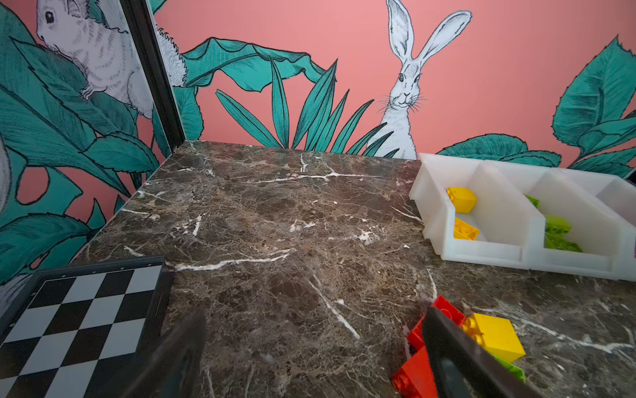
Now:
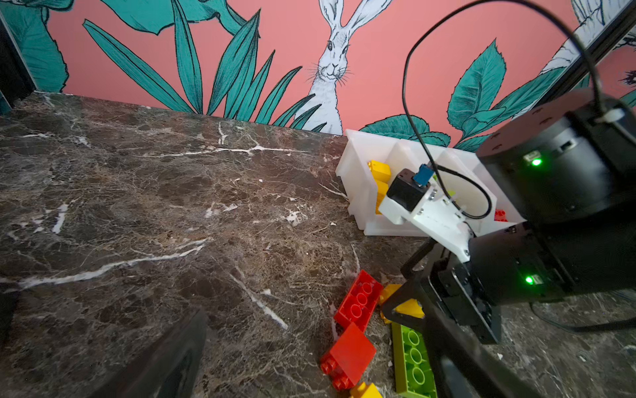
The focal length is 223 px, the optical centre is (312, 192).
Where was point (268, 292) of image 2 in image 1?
[342, 301]
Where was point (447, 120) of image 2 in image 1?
[554, 136]
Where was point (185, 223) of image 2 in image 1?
[274, 234]
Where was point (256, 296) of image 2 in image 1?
[331, 303]
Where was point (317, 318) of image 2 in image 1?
[389, 336]
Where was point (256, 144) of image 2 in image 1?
[332, 171]
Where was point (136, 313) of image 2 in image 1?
[240, 300]
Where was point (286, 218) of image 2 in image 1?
[358, 237]
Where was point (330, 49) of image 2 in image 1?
[401, 80]
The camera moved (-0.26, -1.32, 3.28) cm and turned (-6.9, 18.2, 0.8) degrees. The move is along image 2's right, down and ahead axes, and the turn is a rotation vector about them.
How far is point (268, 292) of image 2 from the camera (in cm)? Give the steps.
Same point in image 1: (342, 301)
Lens distortion: small, but non-square pixels can throw off triangulation
Depth by eye ≈ 25.3 cm
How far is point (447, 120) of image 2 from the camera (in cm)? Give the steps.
Same point in image 1: (554, 136)
Lens distortion: small
With the camera's turn undone = (554, 136) rotated by (6.9, -18.2, -0.8) degrees = (440, 121)
Disparity in x = 440 - 447 = -7 px, too small to triangulate
Depth by eye ≈ 65.2 cm
